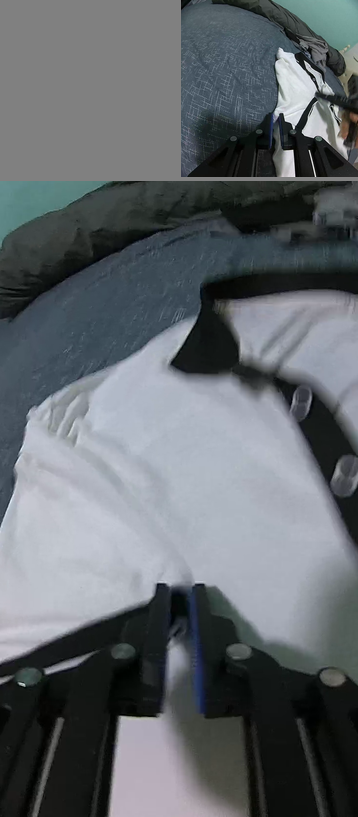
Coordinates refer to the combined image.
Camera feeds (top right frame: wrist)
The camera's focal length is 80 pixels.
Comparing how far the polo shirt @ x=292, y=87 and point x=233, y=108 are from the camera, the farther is the polo shirt @ x=292, y=87.
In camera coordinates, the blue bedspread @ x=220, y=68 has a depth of 122mm.
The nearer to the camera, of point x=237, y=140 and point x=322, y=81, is point x=237, y=140.
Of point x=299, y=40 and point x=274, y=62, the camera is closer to point x=274, y=62.
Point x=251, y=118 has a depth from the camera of 114mm.
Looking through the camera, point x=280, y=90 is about 168mm away.
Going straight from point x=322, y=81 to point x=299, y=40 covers 390mm.
